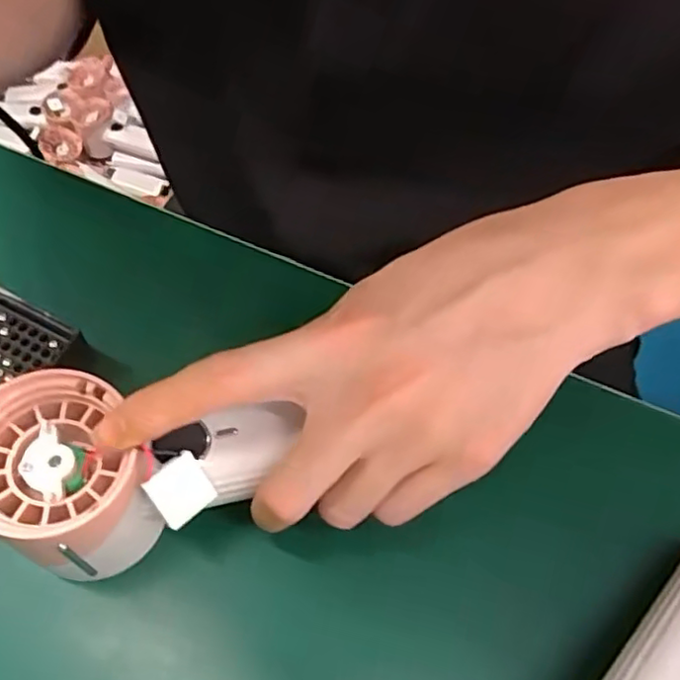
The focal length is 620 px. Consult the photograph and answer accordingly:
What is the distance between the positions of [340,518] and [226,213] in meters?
0.208

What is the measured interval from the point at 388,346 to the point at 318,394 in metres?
0.027

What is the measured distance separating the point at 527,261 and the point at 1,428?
0.615 feet

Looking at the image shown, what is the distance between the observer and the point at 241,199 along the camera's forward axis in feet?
1.141

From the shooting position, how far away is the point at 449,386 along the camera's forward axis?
0.668 feet

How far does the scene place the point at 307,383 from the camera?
0.203 metres

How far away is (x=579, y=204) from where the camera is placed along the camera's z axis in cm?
22.6

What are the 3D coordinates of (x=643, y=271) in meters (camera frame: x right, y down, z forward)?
(0.095, -0.018, 0.218)

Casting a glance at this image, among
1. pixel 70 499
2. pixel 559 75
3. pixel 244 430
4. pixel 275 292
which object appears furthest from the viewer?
pixel 275 292

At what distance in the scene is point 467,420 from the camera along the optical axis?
0.206 metres

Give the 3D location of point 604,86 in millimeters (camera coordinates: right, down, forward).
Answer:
(88, -82, 247)

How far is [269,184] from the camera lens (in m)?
0.325

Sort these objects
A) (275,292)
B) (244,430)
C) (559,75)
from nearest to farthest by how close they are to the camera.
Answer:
(244,430) < (559,75) < (275,292)

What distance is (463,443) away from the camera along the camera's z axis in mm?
207

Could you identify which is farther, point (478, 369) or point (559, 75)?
point (559, 75)

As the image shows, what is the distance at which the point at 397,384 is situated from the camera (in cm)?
19.8

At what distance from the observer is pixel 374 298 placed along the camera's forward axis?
21.1cm

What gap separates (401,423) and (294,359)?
40 millimetres

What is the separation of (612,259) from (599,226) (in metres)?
0.012

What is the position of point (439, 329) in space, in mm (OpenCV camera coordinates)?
(29, 0, 203)

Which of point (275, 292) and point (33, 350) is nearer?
point (33, 350)

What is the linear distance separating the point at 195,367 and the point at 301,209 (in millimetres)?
140

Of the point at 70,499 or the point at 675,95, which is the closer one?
the point at 70,499
